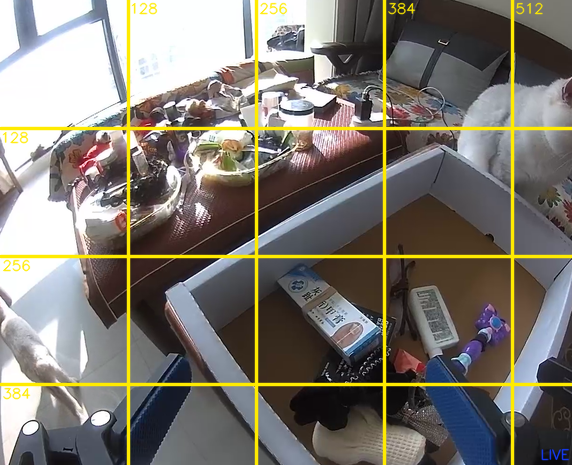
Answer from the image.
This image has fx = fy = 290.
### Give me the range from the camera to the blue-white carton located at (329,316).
Roughly 0.280 m.

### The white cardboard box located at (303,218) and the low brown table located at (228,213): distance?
Roughly 0.307 m.

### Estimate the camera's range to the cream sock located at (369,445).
Roughly 0.192 m.

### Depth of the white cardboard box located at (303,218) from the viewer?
Roughly 0.318 m.

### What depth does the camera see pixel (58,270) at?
Roughly 1.110 m.

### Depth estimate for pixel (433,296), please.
Roughly 0.330 m.

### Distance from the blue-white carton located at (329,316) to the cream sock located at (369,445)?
Roughly 0.134 m.

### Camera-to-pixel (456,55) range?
Roughly 1.042 m.

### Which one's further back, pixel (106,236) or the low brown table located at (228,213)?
The low brown table located at (228,213).

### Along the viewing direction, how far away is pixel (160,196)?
Roughly 0.571 m.

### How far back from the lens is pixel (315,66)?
Roughly 1.457 m.

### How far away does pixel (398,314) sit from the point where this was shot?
Roughly 0.326 m.

